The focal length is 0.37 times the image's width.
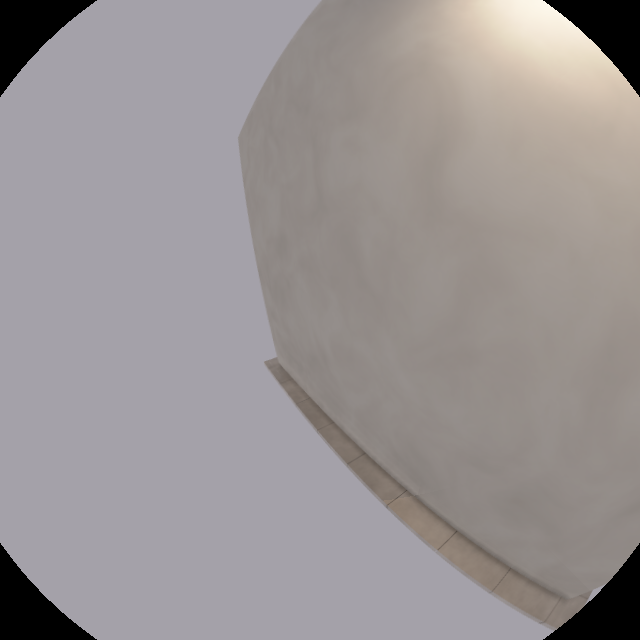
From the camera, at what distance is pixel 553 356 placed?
1.134 ft

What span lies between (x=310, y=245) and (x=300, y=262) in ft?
0.638

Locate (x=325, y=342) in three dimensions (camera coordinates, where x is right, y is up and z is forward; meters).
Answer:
(0.033, -0.136, 1.420)

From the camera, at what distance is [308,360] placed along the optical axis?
1.788 meters

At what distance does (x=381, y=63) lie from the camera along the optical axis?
0.416 m

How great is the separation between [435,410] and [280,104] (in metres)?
1.806

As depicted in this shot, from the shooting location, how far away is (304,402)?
198.5cm

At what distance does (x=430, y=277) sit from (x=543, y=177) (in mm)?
434

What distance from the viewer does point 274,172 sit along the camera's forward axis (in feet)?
4.449

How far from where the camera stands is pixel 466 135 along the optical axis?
14.35 inches

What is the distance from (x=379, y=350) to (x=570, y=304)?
2.452 feet

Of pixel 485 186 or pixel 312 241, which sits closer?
pixel 485 186

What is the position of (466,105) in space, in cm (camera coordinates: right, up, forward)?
(35.5, 51.9, 31.6)

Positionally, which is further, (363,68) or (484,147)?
(363,68)

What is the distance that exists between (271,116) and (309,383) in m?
2.085

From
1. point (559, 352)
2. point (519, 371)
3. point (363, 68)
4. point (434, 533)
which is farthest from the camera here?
point (434, 533)

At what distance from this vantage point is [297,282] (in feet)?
5.035

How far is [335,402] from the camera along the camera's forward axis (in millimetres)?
1561

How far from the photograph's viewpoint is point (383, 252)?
78.0 cm

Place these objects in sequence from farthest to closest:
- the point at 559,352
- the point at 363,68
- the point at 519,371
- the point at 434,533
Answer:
the point at 434,533 → the point at 363,68 → the point at 519,371 → the point at 559,352

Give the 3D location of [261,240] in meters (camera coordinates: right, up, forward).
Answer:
(-0.529, 0.719, 1.999)

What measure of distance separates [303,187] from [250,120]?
1.223 meters

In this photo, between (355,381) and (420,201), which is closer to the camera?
(420,201)
